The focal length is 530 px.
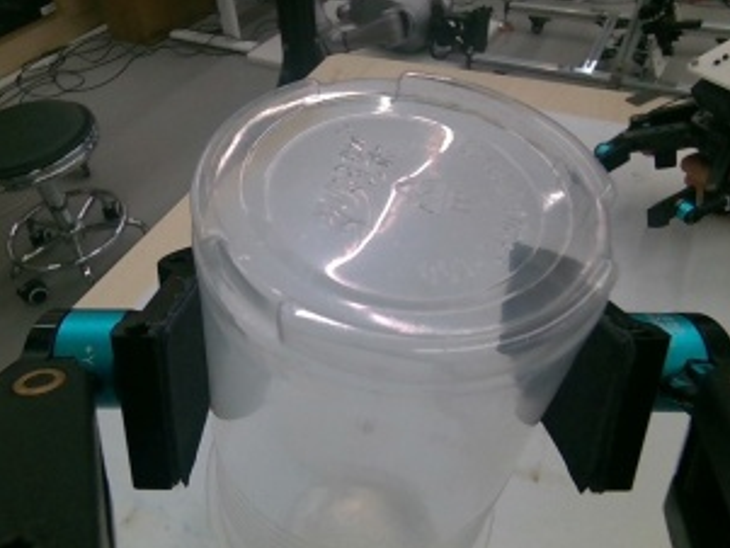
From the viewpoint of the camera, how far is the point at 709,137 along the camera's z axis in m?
0.479

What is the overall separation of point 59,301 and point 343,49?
1480mm

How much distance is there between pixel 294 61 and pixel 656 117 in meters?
1.238

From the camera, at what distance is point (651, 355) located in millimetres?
83

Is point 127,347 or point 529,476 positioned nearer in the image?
point 127,347

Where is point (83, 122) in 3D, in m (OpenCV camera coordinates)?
(-0.628, -0.339, 1.120)

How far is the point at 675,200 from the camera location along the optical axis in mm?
458

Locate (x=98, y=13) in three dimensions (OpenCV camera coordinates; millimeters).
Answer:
(-1323, -1294, 2490)

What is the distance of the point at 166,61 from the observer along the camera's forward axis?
2.276m

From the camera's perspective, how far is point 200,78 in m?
2.157

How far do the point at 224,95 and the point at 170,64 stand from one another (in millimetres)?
427

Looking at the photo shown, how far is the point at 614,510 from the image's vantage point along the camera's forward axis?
351 mm

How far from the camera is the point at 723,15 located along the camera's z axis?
230.6 centimetres

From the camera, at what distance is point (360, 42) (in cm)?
209.6

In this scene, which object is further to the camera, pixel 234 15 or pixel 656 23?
pixel 234 15

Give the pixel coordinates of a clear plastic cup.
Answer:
(403,277)

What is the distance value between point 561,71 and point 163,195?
4.981 ft
